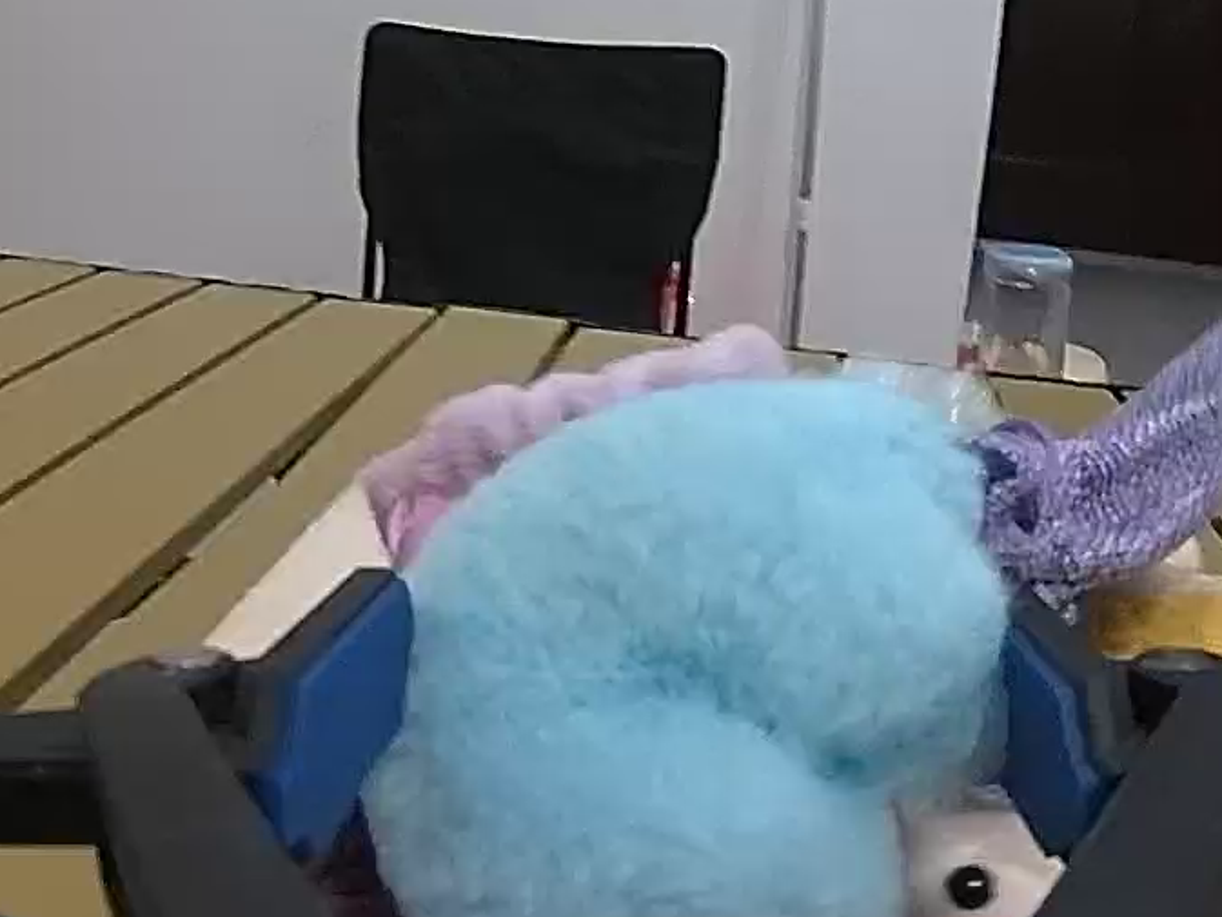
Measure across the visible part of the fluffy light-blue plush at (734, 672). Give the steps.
True size ≈ 5.5 cm
Opposite edges: (411, 672), (995, 672)
Size in the image = 995 − 411 = 584 px
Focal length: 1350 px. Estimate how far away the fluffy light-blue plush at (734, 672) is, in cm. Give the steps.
Depth = focal length × true size ÷ size in the image = 1350 × 5.5 ÷ 584 = 12.7 cm
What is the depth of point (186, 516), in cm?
35.2
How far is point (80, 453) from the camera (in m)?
0.386
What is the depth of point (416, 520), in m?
0.248
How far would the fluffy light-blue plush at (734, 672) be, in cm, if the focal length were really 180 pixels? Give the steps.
Depth = focal length × true size ÷ size in the image = 180 × 5.5 ÷ 584 = 1.7 cm
